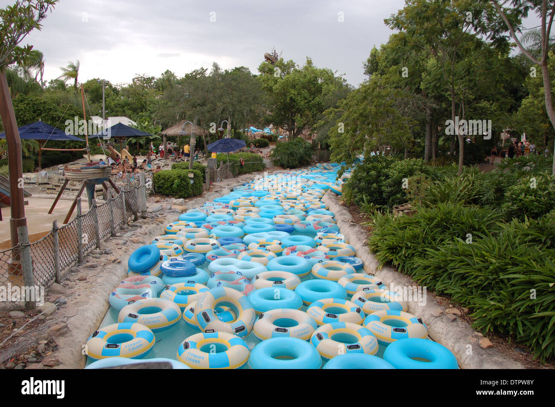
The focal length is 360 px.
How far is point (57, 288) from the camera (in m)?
5.68
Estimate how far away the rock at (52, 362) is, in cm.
418.4
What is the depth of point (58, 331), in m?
4.70
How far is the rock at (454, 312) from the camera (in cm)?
552.7
